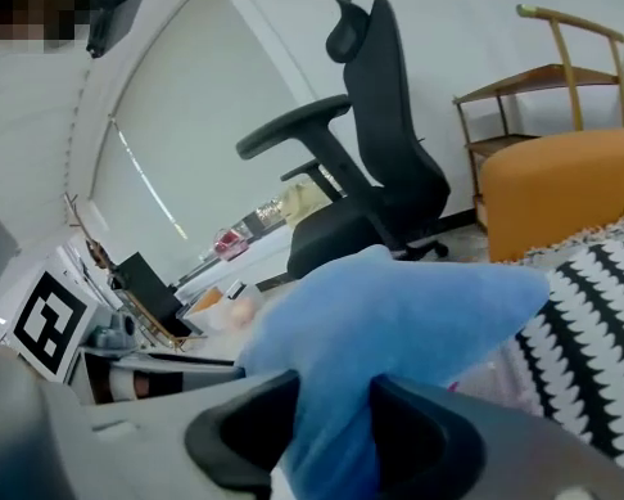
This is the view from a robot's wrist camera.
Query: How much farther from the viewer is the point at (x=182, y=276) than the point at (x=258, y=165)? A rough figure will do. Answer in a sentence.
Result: Along the optical axis, the point at (x=182, y=276) is offset behind the point at (x=258, y=165) by 0.9 m.
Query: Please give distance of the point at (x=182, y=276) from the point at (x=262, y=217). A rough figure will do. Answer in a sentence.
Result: The 3D distance between the point at (x=182, y=276) and the point at (x=262, y=217) comes to 1.5 m.
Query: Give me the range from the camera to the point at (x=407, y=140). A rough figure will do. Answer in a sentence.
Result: From the look of it, the point at (x=407, y=140) is 0.4 m from the camera.
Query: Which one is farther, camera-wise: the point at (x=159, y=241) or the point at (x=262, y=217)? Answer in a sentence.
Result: Between the point at (x=159, y=241) and the point at (x=262, y=217), the one lying at greater depth is the point at (x=159, y=241).
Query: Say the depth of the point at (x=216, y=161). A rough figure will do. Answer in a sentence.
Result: From where the picture was taken, the point at (x=216, y=161) is about 1.4 m away.
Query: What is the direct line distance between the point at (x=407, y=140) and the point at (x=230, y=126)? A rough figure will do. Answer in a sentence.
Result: Measured point to point, the point at (x=407, y=140) and the point at (x=230, y=126) are 1.3 m apart.
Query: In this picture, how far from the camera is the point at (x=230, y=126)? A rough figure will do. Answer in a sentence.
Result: The scene depth at the point at (x=230, y=126) is 1.2 m.
